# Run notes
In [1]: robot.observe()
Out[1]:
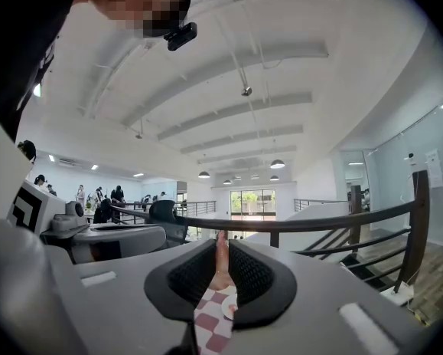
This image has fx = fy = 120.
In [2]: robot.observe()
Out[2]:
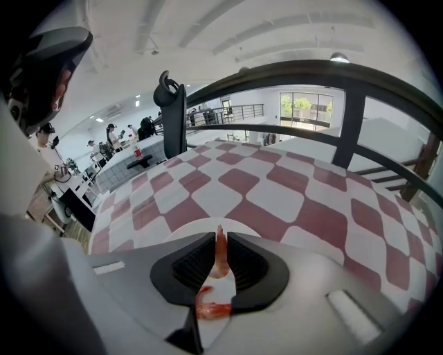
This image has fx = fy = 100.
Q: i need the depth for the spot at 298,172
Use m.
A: 0.21 metres
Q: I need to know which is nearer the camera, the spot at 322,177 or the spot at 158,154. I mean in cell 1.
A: the spot at 322,177
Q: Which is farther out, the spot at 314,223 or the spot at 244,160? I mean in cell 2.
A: the spot at 244,160
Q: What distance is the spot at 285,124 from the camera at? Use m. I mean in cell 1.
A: 3.64 metres
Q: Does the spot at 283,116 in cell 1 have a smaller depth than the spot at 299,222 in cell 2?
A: nope
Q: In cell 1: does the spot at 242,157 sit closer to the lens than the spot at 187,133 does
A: nope
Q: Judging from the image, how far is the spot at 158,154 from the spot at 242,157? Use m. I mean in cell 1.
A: 3.93 metres
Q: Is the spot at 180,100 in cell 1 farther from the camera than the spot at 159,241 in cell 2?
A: yep
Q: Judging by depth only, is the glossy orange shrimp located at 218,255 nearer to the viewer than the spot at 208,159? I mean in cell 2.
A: yep
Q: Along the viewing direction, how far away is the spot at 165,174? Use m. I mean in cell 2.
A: 0.30 metres
